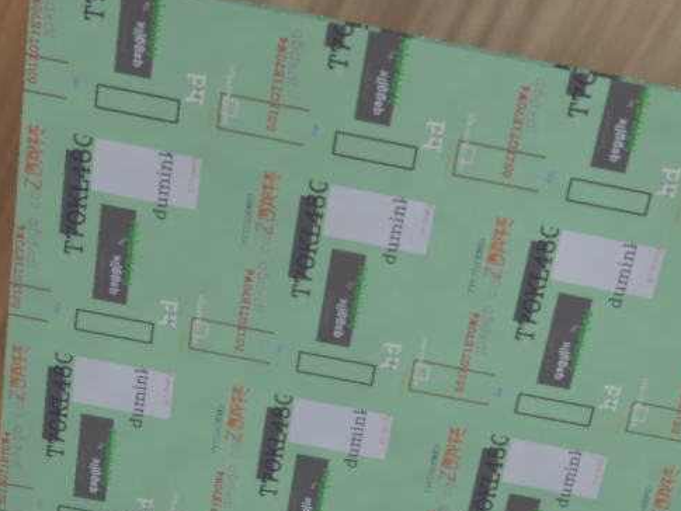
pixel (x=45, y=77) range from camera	19 centimetres
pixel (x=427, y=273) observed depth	19 centimetres
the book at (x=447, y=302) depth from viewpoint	19 centimetres
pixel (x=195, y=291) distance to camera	20 centimetres
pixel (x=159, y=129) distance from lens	19 centimetres
